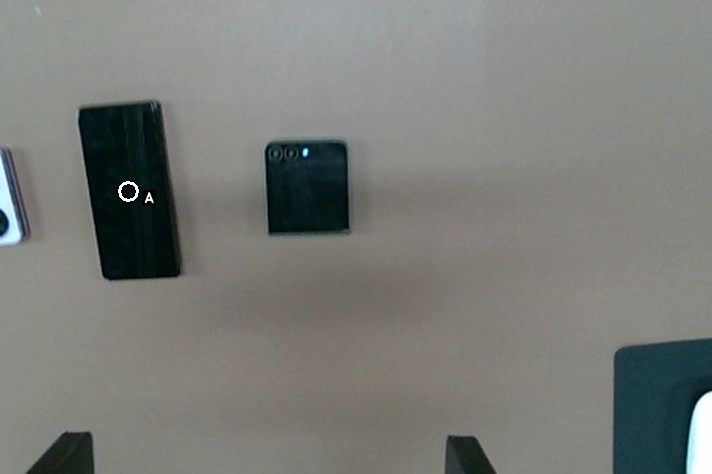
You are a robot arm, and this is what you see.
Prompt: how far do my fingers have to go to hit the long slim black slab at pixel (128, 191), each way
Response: 14.9 cm left, then 5.9 cm up, then 36.6 cm forward.

